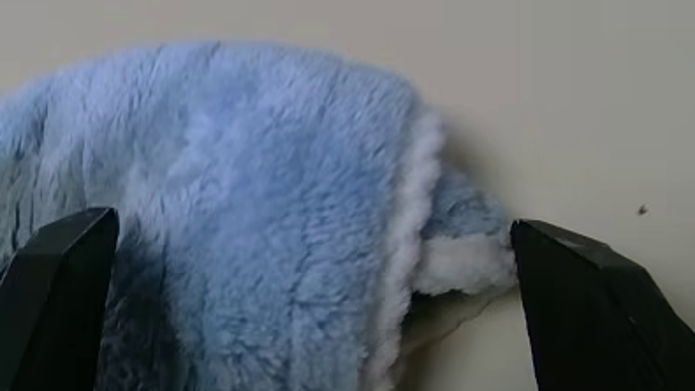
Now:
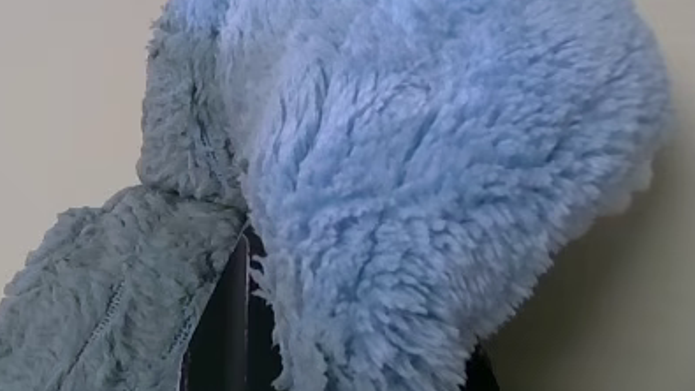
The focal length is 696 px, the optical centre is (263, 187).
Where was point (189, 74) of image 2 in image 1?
moved
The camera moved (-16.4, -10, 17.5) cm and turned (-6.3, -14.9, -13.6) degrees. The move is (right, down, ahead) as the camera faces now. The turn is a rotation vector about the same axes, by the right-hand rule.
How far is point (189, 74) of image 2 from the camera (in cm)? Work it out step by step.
In image 1: it moved, so can't triangulate
Estimated depth ≈ 11.0 cm
